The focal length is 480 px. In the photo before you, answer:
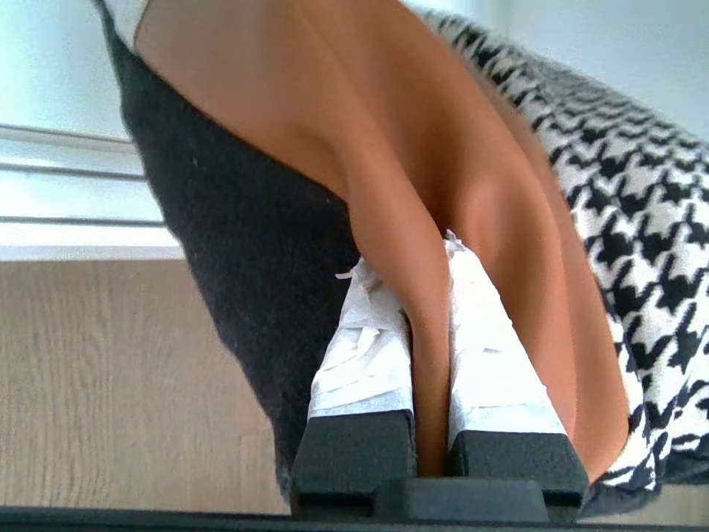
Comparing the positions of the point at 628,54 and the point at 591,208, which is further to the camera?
the point at 628,54

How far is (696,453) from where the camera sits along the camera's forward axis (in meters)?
0.18

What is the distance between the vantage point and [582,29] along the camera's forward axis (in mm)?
632

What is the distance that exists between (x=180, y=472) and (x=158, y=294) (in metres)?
0.21

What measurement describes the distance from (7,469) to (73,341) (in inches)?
4.94

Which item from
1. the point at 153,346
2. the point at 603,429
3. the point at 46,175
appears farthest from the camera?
the point at 153,346

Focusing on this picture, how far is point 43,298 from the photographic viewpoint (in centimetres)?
47.3

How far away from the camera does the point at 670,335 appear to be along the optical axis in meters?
0.16

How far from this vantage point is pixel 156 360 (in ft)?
1.77

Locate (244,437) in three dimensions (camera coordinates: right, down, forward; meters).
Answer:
(-0.136, 0.213, 0.603)

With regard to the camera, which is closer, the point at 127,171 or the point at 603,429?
the point at 603,429

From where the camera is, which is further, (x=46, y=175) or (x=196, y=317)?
(x=196, y=317)

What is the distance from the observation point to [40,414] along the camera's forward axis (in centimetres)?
47.0

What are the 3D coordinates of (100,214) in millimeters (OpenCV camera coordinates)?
(-226, -46, 438)

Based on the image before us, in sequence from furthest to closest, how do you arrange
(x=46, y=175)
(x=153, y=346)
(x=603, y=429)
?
1. (x=153, y=346)
2. (x=46, y=175)
3. (x=603, y=429)

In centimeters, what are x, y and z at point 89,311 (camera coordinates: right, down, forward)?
(-26.8, 4.6, 49.8)

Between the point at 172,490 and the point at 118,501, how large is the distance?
2.27 inches

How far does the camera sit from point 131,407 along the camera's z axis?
1.711 ft

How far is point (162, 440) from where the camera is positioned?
1.775ft

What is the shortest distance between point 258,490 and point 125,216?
0.38 meters

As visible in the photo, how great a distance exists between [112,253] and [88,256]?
1.9 centimetres

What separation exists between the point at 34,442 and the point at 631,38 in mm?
790

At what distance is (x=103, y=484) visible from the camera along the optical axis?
0.50 meters
